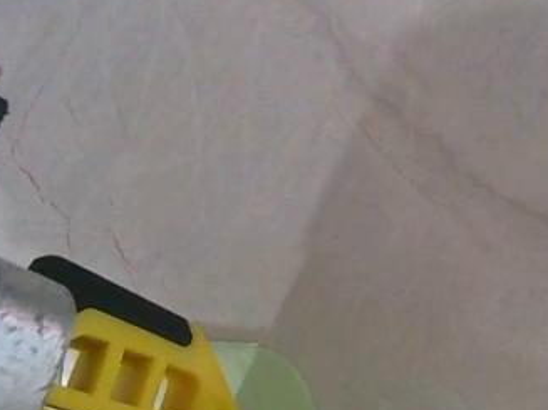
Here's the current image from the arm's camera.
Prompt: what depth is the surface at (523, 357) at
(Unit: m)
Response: 0.209 metres

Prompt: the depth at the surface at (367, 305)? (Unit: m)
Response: 0.223 metres

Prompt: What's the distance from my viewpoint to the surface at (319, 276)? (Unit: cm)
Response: 22.9 centimetres

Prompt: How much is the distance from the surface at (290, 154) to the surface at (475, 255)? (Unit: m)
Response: 0.074 metres

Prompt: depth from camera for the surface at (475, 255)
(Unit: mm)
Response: 218 millimetres

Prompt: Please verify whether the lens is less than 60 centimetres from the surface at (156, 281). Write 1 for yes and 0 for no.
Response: 1

